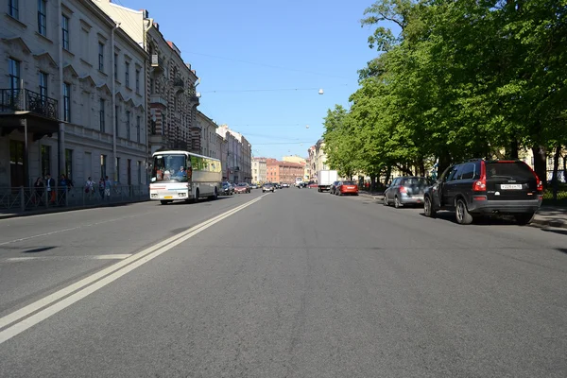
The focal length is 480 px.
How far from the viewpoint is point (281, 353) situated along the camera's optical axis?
353cm

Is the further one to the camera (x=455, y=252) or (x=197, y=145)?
(x=197, y=145)

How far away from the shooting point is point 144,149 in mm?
43938

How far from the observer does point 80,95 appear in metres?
30.9

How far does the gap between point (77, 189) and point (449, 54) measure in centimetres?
1962

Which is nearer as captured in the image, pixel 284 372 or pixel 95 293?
pixel 284 372

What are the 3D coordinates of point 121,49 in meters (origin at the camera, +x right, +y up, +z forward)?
(-12.93, 11.12, 38.16)

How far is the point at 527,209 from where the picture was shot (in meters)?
12.7

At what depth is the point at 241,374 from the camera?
3.17 metres

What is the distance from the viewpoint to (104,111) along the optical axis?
115 ft

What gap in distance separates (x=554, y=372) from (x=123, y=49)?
40.3 metres

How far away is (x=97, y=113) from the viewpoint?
33.6 m

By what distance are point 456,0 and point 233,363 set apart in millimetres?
20645

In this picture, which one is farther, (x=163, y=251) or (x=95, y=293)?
(x=163, y=251)

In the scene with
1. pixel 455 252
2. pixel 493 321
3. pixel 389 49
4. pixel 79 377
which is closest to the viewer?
pixel 79 377

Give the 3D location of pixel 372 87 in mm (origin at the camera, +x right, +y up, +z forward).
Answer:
(6586, 7492, 35281)

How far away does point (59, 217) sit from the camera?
58.6ft

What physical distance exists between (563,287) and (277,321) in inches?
139

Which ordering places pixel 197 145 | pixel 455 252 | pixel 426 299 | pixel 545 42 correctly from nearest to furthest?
1. pixel 426 299
2. pixel 455 252
3. pixel 545 42
4. pixel 197 145

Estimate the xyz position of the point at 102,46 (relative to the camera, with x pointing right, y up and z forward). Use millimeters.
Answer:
(-13275, 10433, 35094)

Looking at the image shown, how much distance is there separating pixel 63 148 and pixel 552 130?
24781 millimetres

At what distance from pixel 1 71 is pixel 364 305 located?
23814 mm

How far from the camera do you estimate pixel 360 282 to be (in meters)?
5.91
